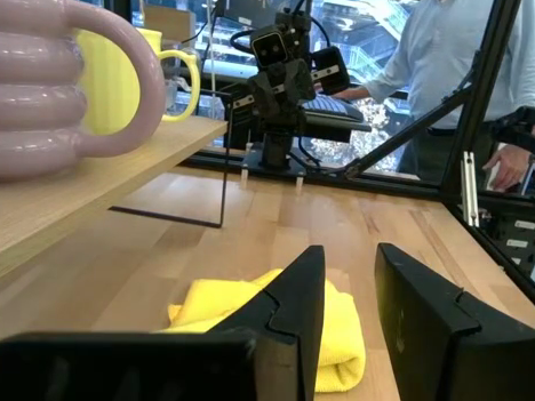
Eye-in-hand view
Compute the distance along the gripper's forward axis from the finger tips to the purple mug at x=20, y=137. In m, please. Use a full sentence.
The fingertips would come level with the purple mug at x=20, y=137 after a forward move of 0.104 m.
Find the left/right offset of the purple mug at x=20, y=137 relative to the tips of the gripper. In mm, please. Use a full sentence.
Relative to the jaws, the side-to-side position of the purple mug at x=20, y=137 is 174 mm to the left.
